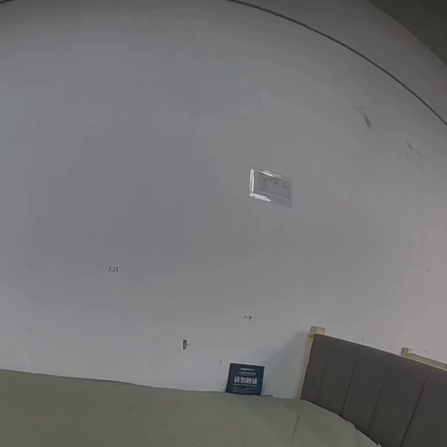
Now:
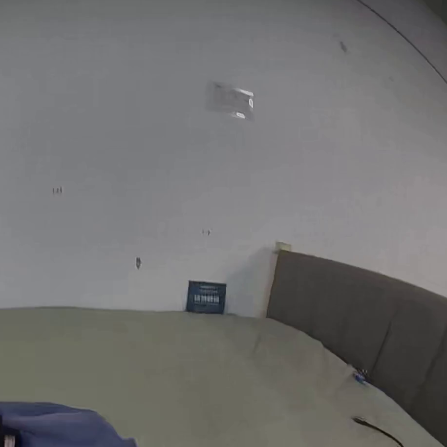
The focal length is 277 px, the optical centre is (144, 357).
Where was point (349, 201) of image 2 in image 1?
[376, 281]
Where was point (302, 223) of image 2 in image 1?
[334, 306]
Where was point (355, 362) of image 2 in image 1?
[384, 442]
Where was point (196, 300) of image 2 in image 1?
[235, 382]
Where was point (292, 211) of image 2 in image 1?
[325, 295]
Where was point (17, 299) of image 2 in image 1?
[66, 368]
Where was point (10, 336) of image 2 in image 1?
[66, 407]
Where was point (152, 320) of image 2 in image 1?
[196, 400]
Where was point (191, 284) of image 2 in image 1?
[232, 366]
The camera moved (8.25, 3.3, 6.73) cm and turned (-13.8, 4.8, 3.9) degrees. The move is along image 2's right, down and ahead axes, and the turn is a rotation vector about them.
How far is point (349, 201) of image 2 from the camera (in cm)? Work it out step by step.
Match in image 1: (376, 281)
Lens distortion: too large to triangulate
Depth ≈ 103.2 cm
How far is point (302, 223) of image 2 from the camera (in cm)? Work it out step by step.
Match in image 1: (334, 306)
Lens distortion: too large to triangulate
Depth ≈ 107.0 cm
